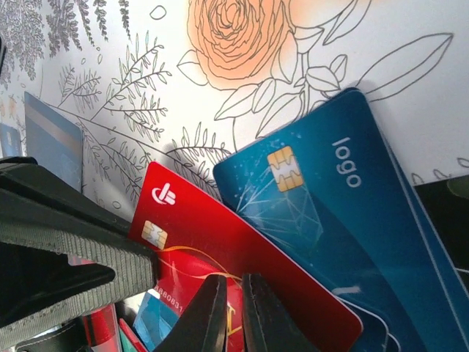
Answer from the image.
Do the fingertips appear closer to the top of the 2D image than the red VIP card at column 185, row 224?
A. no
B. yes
A
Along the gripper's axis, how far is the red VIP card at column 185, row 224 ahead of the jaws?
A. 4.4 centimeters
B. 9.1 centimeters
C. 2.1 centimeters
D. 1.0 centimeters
C
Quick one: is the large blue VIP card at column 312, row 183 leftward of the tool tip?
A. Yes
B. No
B
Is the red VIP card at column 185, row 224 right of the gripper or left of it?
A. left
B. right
A
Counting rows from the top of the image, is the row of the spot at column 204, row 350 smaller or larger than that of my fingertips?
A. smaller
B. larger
B
